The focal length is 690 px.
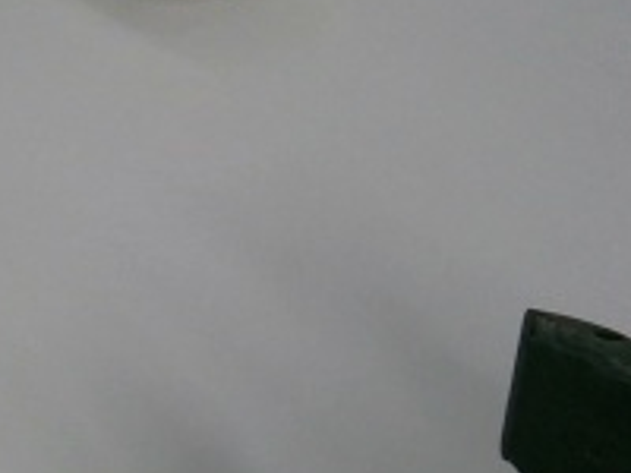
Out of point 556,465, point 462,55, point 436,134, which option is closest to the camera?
point 556,465

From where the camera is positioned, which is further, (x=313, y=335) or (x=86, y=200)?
(x=86, y=200)

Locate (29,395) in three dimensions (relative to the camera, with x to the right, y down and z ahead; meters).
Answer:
(-0.078, 0.044, 0.175)

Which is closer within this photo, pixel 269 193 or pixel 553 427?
pixel 553 427

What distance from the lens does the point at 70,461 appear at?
0.537 feet

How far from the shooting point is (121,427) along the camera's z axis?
0.557 feet

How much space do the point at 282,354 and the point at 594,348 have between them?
4.12 inches

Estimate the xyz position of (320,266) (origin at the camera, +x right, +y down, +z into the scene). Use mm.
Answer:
(1, 9, 201)

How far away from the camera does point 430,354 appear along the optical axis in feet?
0.600

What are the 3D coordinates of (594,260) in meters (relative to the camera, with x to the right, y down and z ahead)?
(0.072, 0.007, 0.201)

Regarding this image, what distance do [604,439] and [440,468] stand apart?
0.278 feet

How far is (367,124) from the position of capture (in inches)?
9.31

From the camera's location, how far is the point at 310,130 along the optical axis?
23.6cm

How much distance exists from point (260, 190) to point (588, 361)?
0.144m

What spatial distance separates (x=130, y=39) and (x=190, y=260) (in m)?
0.118

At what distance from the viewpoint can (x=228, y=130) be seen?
9.38 inches

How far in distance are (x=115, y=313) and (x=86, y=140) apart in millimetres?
78

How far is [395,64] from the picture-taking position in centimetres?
25.5

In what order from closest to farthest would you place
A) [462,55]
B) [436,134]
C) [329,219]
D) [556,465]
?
[556,465] → [329,219] → [436,134] → [462,55]

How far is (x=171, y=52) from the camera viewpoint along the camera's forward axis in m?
0.267

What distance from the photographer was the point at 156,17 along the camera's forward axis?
0.282 metres

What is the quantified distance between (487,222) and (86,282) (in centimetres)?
11.8

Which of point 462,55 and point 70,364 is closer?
point 70,364
